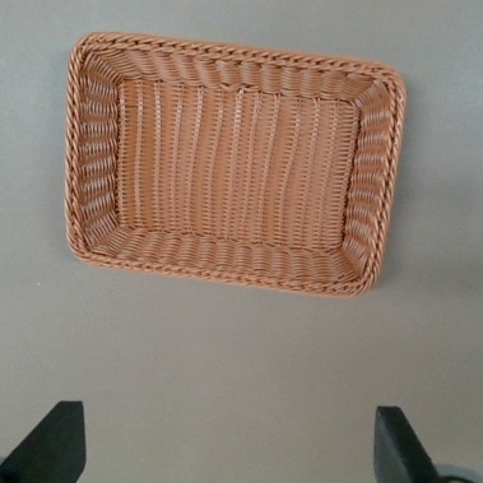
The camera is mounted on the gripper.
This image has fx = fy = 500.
Q: What horizontal-and-vertical displacement aligns the gripper with the yellow basket located at column 227, row 163? Measure in cm.
A: Correction is 3.0 cm to the left and 12.1 cm up.
Q: Find the distance between the yellow basket located at column 227, row 163 and the camera. Measure in cm.
A: The yellow basket located at column 227, row 163 sits about 57.1 cm away.
